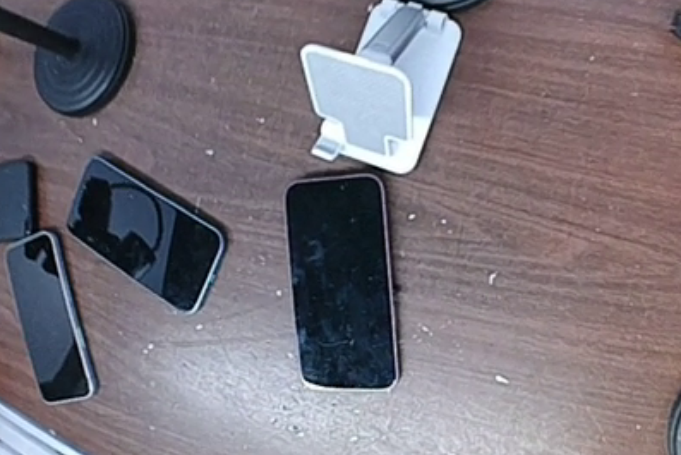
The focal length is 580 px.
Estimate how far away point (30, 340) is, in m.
0.438
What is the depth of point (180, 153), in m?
0.427
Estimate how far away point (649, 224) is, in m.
0.356
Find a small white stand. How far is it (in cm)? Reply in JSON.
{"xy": [376, 97], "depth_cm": 32.1}
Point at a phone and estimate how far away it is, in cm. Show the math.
Position in the image: (338, 236)
Edges: (333, 178), (350, 388)
Size in pixels = sqrt((350 - 333)^2 + (388 - 178)^2) = 211 px
True size ≈ 14.4 cm
Distance from the camera = focal length * true size / size in pixels = 580 * 14.4 / 211 = 39.6 cm
